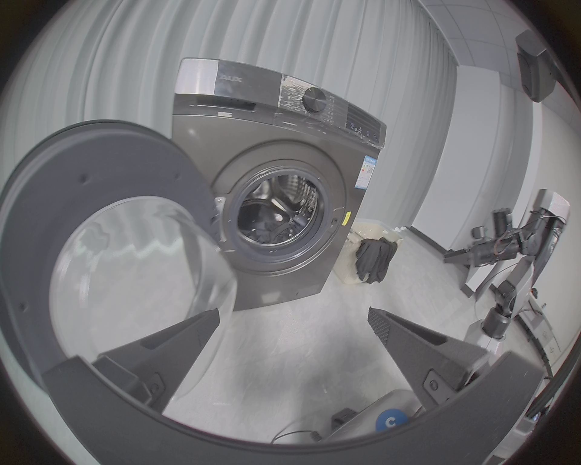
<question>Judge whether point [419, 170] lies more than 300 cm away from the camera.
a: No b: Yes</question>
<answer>a</answer>
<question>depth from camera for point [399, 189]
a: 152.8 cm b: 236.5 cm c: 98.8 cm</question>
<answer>a</answer>
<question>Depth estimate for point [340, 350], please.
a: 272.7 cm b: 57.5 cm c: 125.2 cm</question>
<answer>b</answer>
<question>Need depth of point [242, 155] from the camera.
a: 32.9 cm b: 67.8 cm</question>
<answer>a</answer>
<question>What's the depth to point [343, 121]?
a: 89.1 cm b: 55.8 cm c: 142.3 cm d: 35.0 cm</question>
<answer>d</answer>
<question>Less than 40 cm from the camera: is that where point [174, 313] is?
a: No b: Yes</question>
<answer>b</answer>
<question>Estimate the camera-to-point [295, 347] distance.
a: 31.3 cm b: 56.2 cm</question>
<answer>b</answer>
